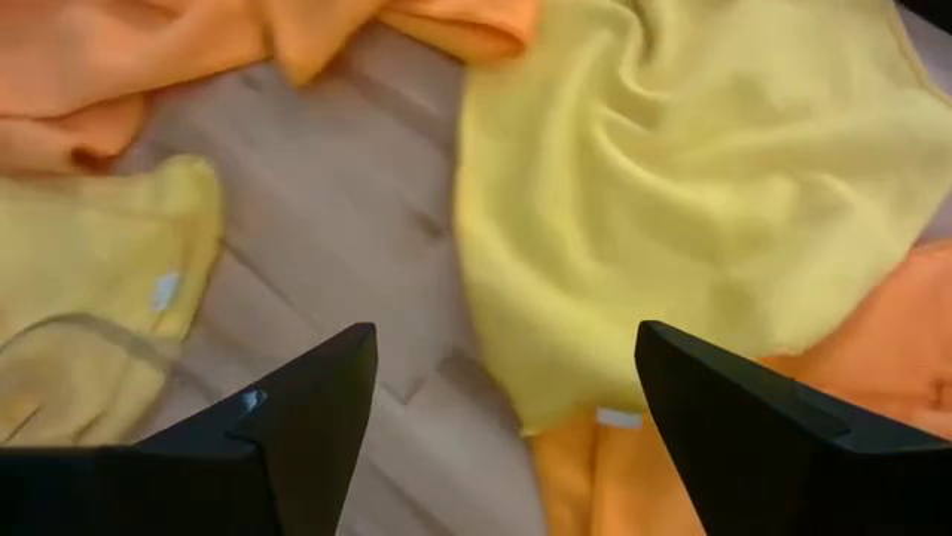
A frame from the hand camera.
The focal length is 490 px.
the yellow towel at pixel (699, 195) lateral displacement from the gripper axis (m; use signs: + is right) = 0.11
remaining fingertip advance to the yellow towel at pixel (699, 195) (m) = 0.17
